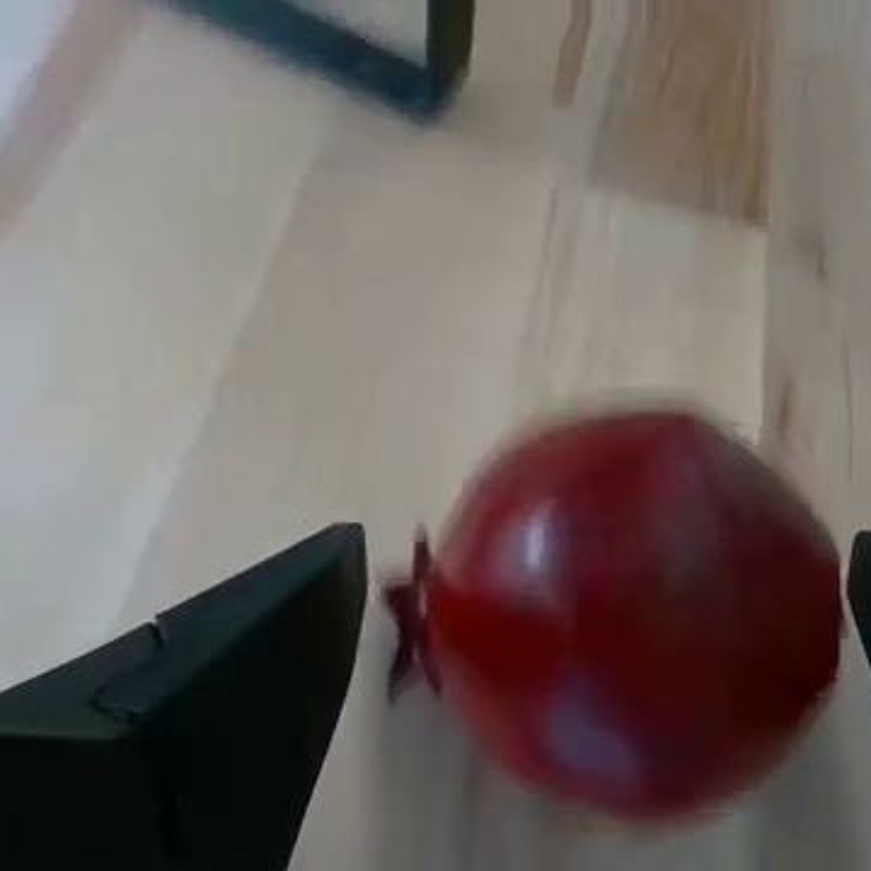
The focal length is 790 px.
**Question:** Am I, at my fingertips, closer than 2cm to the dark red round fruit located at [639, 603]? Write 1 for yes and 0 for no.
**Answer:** 0

